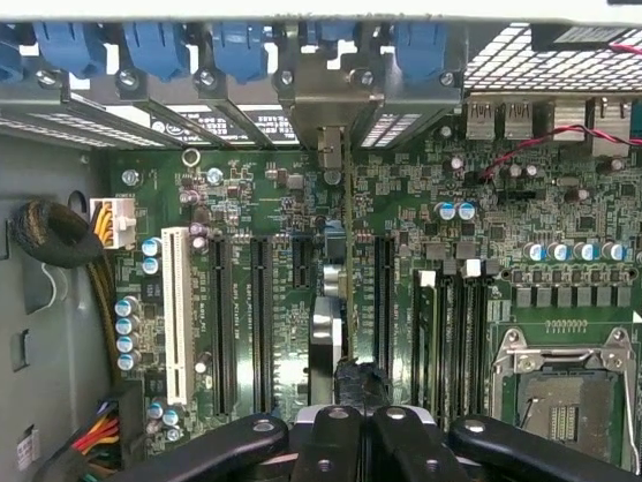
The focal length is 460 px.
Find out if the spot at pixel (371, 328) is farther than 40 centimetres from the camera no
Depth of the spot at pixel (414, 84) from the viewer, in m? 0.115 metres
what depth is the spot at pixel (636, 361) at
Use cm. 23.2 centimetres
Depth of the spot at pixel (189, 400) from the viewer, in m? 0.233 metres
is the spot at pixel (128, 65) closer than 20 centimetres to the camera yes
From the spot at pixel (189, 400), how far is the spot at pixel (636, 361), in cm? 23.4 centimetres
